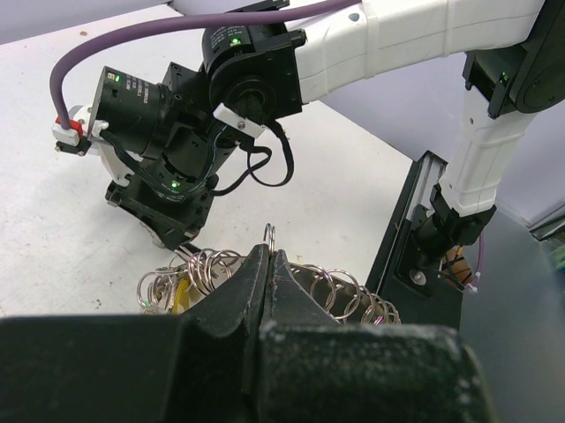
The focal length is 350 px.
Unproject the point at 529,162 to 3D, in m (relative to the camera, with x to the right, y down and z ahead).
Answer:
(0.520, -0.111, 0.718)

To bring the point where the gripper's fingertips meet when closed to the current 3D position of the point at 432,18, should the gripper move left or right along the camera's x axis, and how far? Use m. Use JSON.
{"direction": "right", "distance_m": 0.109}

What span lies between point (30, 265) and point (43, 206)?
81mm

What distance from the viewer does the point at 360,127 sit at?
79.3 centimetres

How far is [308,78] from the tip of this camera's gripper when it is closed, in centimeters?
14.8

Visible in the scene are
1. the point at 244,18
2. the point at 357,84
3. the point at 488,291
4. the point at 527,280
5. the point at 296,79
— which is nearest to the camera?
the point at 244,18

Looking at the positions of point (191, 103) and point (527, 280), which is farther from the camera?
point (527, 280)

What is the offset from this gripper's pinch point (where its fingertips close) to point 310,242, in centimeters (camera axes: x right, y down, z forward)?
(5.0, 2.5, 38.2)

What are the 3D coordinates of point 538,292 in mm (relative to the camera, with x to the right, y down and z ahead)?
(493, 146, 654)

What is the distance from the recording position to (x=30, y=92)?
0.516m

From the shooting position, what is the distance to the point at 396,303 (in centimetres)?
51.9

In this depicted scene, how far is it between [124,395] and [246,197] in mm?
516

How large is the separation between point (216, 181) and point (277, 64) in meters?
0.179

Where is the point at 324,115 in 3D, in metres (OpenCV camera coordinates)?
(0.097, -0.220, 0.765)

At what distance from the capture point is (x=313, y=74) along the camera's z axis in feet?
0.789

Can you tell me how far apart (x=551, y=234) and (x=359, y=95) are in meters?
0.527

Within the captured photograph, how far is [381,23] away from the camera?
23.0 centimetres

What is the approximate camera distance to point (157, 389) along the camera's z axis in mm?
31

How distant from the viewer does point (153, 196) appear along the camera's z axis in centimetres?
32.8

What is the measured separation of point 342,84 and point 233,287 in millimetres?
205

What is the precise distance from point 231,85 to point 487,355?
0.543 meters

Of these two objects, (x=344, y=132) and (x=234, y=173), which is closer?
(x=234, y=173)

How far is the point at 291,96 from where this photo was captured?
0.242 m

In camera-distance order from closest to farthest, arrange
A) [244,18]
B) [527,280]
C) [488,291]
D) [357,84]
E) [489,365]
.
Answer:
[244,18] → [489,365] → [488,291] → [527,280] → [357,84]

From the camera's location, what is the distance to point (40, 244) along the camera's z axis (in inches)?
15.35

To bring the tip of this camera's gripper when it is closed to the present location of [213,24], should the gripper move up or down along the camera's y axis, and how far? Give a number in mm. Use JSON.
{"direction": "up", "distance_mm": 129}

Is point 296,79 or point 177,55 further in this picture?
point 177,55
